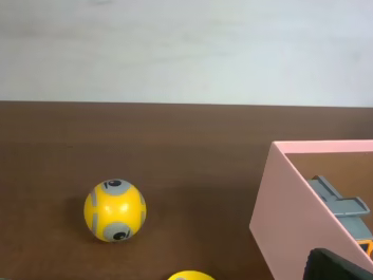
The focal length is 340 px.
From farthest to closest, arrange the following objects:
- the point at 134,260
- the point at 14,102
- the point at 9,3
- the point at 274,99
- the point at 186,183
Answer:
the point at 274,99 → the point at 14,102 → the point at 9,3 → the point at 186,183 → the point at 134,260

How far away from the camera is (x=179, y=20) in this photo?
565mm

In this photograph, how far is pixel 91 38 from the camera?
21.83 inches

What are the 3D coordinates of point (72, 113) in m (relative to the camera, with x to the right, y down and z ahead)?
(-0.191, -0.044, 0.555)

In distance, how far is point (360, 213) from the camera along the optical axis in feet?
0.965

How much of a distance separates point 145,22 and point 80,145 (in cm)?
23.1

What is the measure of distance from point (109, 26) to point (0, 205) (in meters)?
0.335

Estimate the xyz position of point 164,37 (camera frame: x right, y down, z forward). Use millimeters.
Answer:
(-39, -170, 574)

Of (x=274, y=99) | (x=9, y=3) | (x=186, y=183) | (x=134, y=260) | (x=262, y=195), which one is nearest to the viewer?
(x=134, y=260)

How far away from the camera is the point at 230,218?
376 millimetres

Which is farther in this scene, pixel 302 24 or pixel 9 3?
pixel 302 24

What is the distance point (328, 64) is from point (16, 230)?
1.888 feet

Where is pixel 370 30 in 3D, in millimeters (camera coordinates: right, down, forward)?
(310, -187, 628)

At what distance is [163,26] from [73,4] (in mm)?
147

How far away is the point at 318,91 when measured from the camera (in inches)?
26.38

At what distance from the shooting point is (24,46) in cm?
54.1

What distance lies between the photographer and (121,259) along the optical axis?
1.006 feet

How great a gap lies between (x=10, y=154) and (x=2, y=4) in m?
0.248

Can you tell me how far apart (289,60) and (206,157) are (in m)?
0.268

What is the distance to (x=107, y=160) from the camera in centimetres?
44.9

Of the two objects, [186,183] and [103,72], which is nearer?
[186,183]

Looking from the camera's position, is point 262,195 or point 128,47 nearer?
point 262,195

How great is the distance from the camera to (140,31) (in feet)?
1.846
